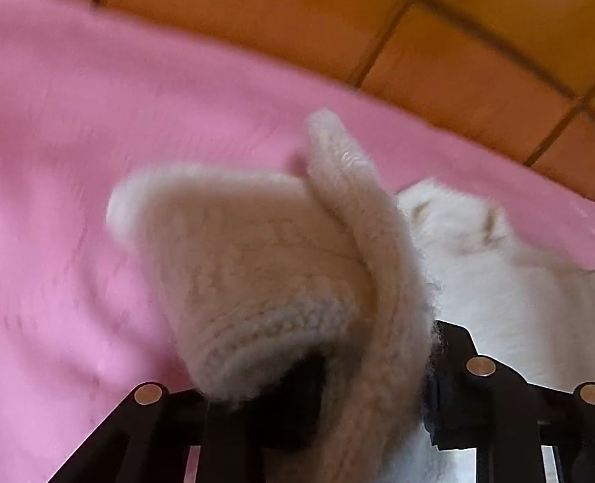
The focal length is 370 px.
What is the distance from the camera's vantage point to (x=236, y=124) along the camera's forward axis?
31.6 cm

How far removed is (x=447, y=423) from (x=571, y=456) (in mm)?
31

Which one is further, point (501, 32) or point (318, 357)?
point (501, 32)

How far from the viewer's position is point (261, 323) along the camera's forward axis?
0.08 m

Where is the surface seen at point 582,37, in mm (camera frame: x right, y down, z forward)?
(428, -313, 390)

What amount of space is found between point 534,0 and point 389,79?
0.25m

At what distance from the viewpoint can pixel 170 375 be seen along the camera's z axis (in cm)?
16.8

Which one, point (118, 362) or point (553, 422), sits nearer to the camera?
point (553, 422)

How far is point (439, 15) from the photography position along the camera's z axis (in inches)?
15.64

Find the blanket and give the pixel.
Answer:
(7, 194)

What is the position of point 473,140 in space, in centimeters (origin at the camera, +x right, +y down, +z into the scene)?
(29.2, -16.8, 56.2)

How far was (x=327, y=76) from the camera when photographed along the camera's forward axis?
1.547 ft

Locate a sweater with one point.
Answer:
(275, 279)

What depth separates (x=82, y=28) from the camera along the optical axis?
322 mm

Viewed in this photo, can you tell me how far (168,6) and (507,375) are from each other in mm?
492

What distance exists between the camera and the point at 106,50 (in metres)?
0.32

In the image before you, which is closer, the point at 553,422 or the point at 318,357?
the point at 553,422

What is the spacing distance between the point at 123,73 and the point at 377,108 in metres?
0.31

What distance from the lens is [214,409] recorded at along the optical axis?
0.08 meters
